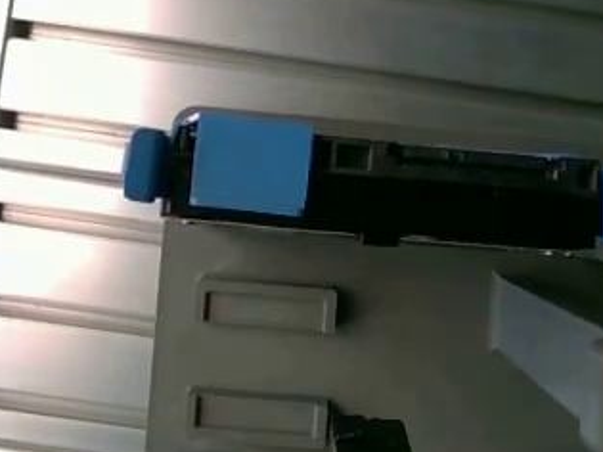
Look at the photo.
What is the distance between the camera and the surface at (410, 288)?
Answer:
~32 centimetres
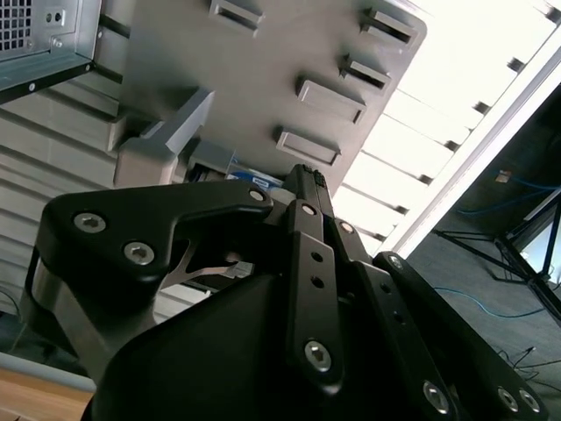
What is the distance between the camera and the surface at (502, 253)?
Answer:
~123 centimetres
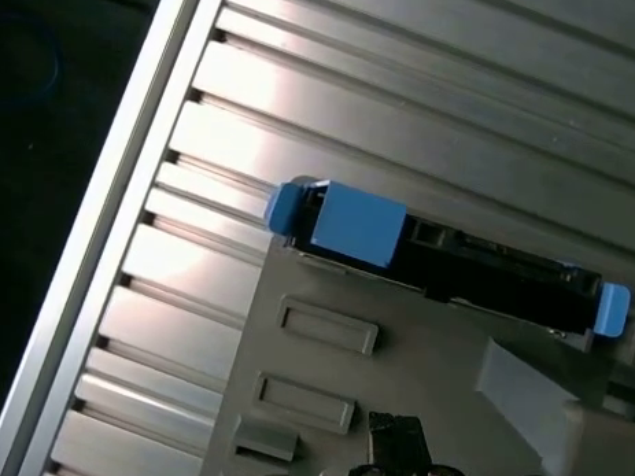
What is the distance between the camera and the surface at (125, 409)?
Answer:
~34 centimetres
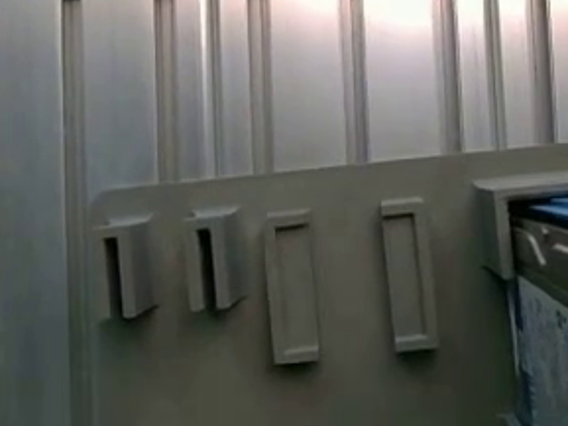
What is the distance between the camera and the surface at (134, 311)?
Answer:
~31 centimetres
